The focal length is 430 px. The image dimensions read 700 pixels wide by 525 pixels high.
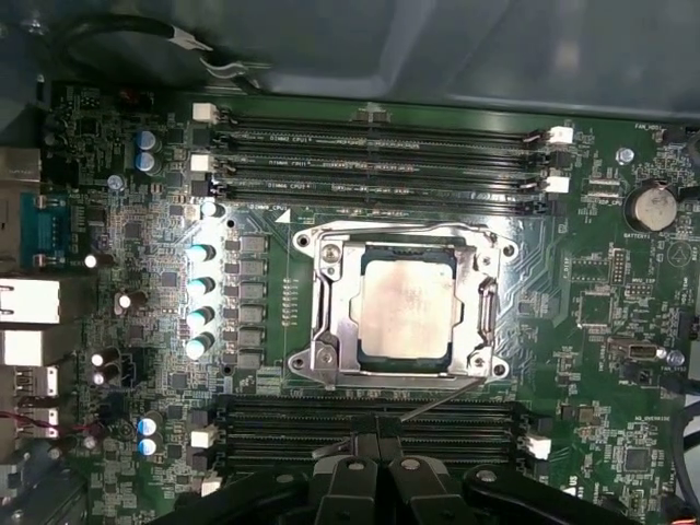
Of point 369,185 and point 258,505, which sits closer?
point 258,505

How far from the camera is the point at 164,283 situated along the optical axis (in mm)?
194

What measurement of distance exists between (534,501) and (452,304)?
0.105 metres

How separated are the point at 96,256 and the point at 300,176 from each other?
0.093m

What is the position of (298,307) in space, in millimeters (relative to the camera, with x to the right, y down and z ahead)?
(-24, 18, 199)

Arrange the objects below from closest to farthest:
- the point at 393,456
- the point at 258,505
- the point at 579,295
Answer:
the point at 258,505, the point at 393,456, the point at 579,295

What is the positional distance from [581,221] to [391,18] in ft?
0.442

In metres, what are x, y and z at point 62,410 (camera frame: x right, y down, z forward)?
(-0.124, 0.062, 0.185)

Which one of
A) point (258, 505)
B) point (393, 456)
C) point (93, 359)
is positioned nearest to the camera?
point (258, 505)

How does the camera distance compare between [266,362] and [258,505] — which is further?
[266,362]

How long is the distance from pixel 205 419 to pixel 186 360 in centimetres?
3.1

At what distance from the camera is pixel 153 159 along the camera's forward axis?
182 millimetres

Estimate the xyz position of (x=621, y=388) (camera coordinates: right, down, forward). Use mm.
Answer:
(135, 60, 212)

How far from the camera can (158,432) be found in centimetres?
19.8

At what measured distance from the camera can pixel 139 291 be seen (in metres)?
0.194

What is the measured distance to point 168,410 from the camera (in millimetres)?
199

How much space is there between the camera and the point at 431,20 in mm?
125

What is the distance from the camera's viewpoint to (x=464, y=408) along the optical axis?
20.4 centimetres

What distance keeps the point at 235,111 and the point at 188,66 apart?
0.027m

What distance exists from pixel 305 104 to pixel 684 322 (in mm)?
208

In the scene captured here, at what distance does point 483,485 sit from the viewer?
10.4 cm

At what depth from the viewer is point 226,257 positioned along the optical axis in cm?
19.5
